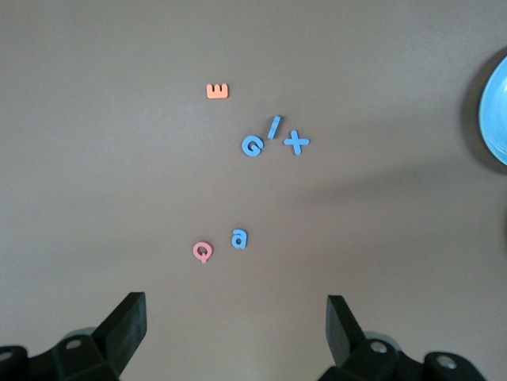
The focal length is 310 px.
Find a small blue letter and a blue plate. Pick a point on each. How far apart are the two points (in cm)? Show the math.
Small blue letter: pixel (240, 237), depth ≈ 52.2 cm
Blue plate: pixel (493, 101), depth ≈ 44.4 cm
Offset across the image ≈ 42.8 cm
Depth offset = 52.2 − 44.4 = 7.8 cm
Distance = √(offset across the image² + depth offset²) = √(42.8² + 7.8²) = 43.5 cm
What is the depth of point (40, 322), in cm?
59.8
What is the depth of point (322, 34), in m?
0.449
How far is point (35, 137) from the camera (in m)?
0.515
